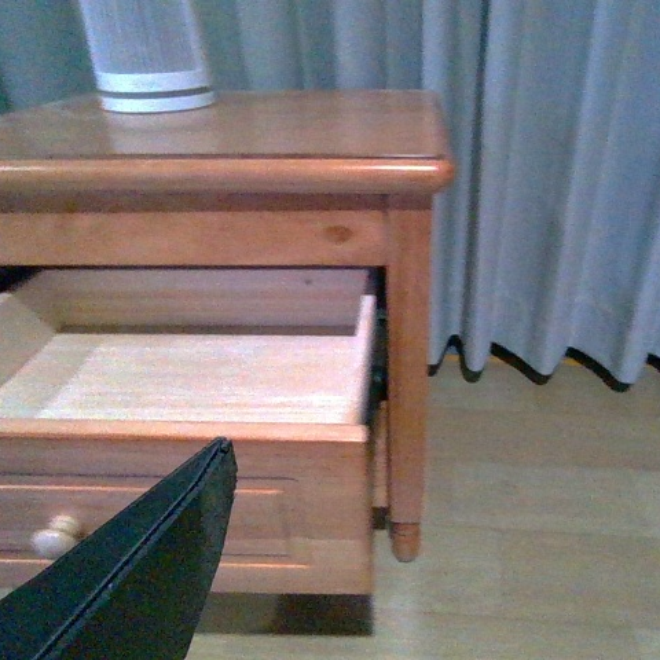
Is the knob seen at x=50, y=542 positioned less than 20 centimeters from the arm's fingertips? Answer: no
